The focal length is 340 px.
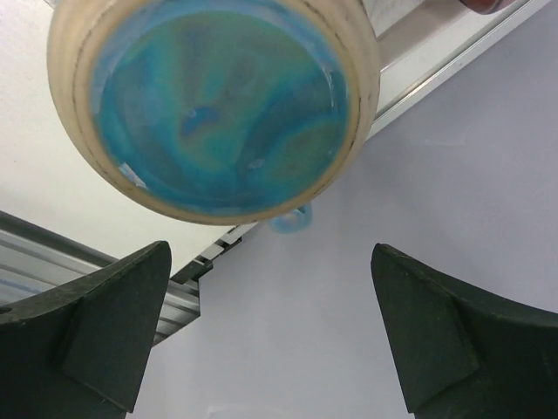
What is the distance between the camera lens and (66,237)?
27.1 cm

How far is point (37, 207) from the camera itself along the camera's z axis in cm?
24.5

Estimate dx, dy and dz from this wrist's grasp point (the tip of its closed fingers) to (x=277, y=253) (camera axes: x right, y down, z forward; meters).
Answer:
(0.003, 0.022, 0.160)

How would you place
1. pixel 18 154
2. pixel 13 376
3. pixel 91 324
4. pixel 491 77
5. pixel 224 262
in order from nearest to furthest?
pixel 13 376 < pixel 91 324 < pixel 18 154 < pixel 491 77 < pixel 224 262

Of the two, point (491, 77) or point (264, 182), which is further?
point (491, 77)

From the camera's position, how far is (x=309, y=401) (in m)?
0.226

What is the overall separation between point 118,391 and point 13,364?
48 millimetres

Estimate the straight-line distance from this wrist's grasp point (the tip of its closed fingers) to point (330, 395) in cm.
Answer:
12.7

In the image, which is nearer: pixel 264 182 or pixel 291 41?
pixel 291 41

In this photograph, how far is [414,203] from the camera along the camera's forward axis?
23.9cm

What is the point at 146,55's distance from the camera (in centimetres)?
7.3

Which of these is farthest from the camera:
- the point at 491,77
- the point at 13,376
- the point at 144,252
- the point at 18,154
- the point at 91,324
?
the point at 491,77

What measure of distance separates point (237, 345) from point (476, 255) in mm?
202

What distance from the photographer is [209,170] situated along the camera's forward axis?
97mm

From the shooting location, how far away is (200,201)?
4.13 inches

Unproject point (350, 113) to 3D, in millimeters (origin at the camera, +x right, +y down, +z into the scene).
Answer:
(19, -25, 91)

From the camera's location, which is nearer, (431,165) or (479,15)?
(479,15)

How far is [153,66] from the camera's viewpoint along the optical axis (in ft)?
0.246

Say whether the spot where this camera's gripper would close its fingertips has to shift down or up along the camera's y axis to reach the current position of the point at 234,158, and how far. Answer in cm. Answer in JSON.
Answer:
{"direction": "up", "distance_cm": 3.2}

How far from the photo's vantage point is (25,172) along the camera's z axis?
0.735 ft

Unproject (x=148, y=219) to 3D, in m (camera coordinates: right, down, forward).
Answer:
(-0.100, 0.009, 0.268)

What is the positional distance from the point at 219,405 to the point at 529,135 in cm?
29.6

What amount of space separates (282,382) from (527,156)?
0.217 metres

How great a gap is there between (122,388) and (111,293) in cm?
3.1

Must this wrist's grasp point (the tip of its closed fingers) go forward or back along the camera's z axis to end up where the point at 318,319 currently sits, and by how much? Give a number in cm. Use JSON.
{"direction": "forward", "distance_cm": 10.0}

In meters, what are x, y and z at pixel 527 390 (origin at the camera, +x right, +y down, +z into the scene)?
(0.045, 0.033, 0.061)

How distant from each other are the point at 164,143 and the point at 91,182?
0.178 m
